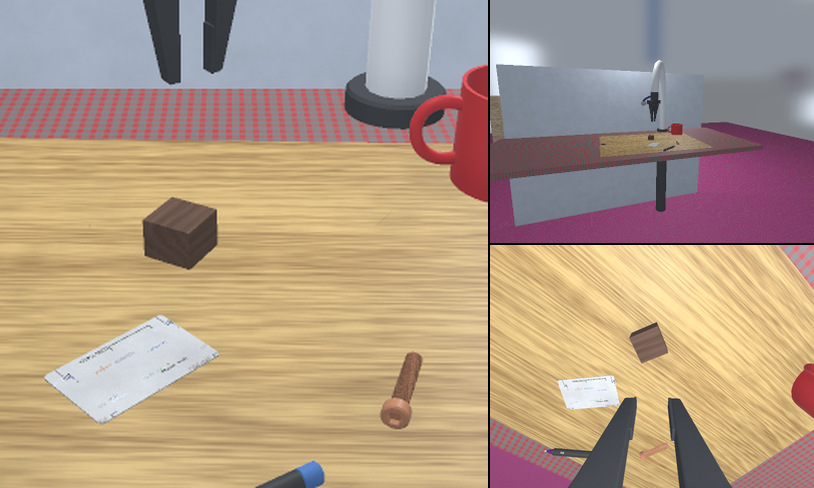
The block seen at (648, 343) lies at roughly 8.4 inches from the camera.
The marker seen at (569, 452) lies at roughly 12.4 inches from the camera.
The bolt seen at (653, 451) lies at roughly 12.2 inches from the camera.
The card seen at (589, 392) lies at roughly 10.8 inches from the camera.
Point (504, 485) lies at roughly 59.2 inches from the camera.
Point (514, 445) lies at roughly 12.7 inches from the camera.
